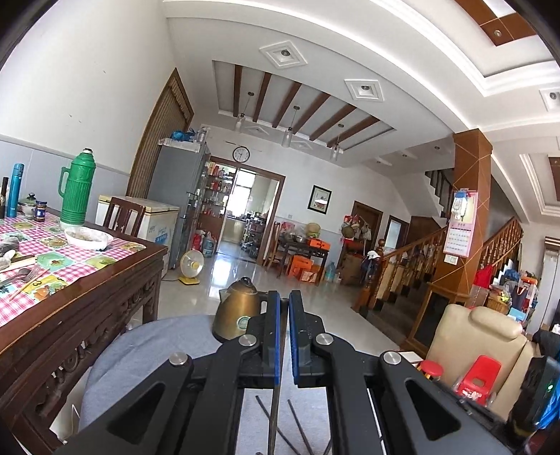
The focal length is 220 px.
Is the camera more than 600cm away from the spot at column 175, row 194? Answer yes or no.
no

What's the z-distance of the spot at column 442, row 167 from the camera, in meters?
The camera is 3.375m from the spot at column 442, row 167.

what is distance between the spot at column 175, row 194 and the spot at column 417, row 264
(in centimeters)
Somewhere around 403.0cm.

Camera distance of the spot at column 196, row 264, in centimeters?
Somewhere near 256.2cm.

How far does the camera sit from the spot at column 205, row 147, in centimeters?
293.0cm or so.

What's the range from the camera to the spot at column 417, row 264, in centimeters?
Estimated at 327.7cm.

